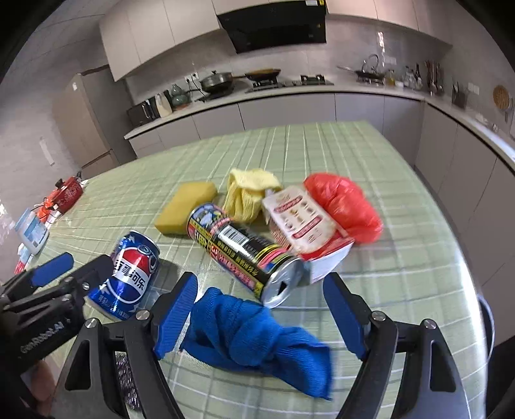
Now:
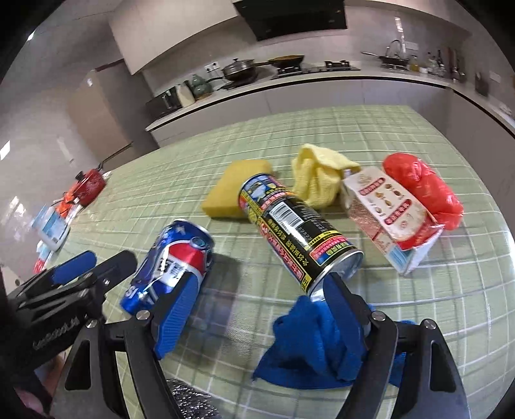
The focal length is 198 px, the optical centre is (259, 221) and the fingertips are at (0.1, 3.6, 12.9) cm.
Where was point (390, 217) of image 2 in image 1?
[299, 232]
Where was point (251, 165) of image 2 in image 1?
[198, 186]
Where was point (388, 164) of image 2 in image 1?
[307, 183]
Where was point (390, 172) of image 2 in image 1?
[309, 191]
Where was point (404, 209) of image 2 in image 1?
[313, 224]
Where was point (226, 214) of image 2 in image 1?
[172, 231]
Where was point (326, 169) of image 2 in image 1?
[247, 190]
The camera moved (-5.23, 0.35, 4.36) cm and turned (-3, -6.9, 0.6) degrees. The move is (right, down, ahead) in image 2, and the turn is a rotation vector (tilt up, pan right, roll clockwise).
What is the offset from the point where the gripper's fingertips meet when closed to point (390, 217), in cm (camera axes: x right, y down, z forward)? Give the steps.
In image 1: (299, 232)
Lens distortion: too large to triangulate
Depth ≈ 14.6 cm
Right of the camera ≈ 11.5 cm
Down from the camera ≈ -0.4 cm
Offset = (right, down, depth) − fingertips = (11.5, -0.4, 14.6) − (0.1, 3.6, 12.9) = (11.4, -4.0, 1.7) cm
Would the fingertips close on that exact spot? no
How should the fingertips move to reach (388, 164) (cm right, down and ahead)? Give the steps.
In image 1: (307, 183)
Lens distortion: too large to triangulate
Depth ≈ 16.5 cm
Right of the camera ≈ 13.3 cm
Down from the camera ≈ -5.9 cm
Offset = (right, down, depth) − fingertips = (13.3, -5.9, 16.5) − (0.1, 3.6, 12.9) = (13.2, -9.5, 3.6) cm
Would the fingertips close on that exact spot? no
